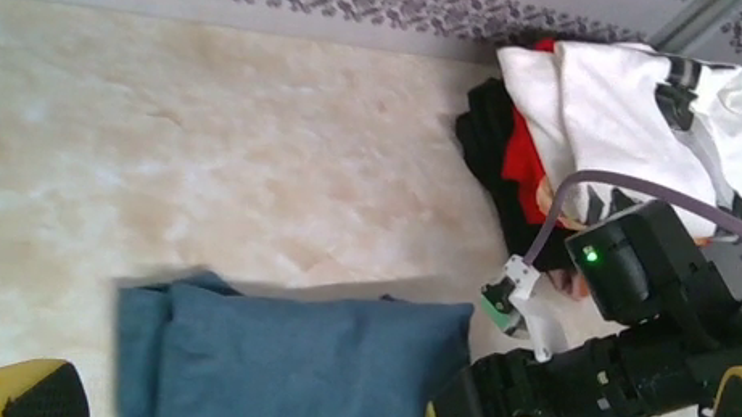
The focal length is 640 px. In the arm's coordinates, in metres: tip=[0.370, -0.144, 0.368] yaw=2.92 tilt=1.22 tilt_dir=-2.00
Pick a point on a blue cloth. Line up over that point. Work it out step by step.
Blue cloth: at (269, 412)
Spot straight below the gripper: below the image
Gap right in the image ≈ 0.091 m
Gap up in the image ≈ 0.110 m
Image right, in the arm's axes = (cos(yaw), sin(yaw)) = (cos(2.92), sin(2.92)) = (-0.976, 0.220)
Image up, in the arm's axes = (-sin(yaw), cos(yaw)) = (-0.220, -0.976)
Move = gap right × image right + gap up × image up = 0.091 × (-0.976, 0.220) + 0.110 × (-0.220, -0.976) = (-0.113, -0.087) m
New position = tip + move = (0.370, -0.144) + (-0.113, -0.087) = (0.257, -0.231) m
Distance to move = √((-0.113)² + (-0.087)²) = 0.143 m
Already lined up (within 0.02 m)? 0.143 ≥ 0.02, so no
